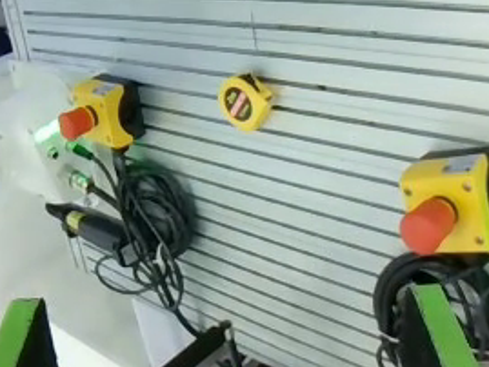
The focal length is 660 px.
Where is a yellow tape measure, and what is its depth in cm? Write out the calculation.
Location: (246, 100)
Edge pixels: (246, 75), (246, 129)
Apparent size = 129 − 75 = 54 px
Physical size ≈ 6.0 cm
Depth = focal length × physical size / apparent size = 660 × 6.0 / 54 = 73.3 cm
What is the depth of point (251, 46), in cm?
70.2
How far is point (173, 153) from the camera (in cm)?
86.7
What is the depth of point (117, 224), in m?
1.012
